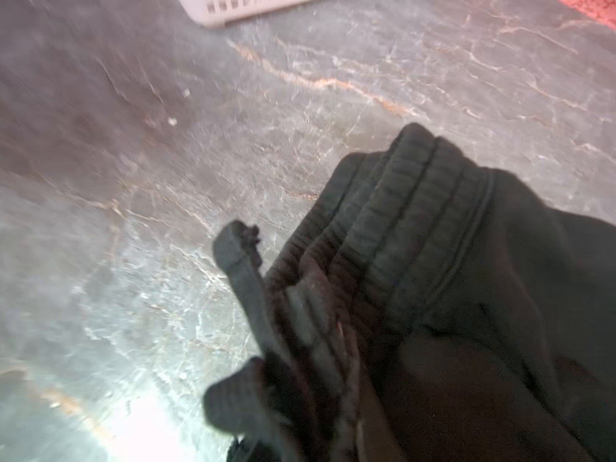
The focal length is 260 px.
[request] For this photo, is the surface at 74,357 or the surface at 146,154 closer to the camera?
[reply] The surface at 74,357
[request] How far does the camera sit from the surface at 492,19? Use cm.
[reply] 25.2 centimeters
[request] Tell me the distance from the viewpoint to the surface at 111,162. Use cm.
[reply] 19.3 centimeters
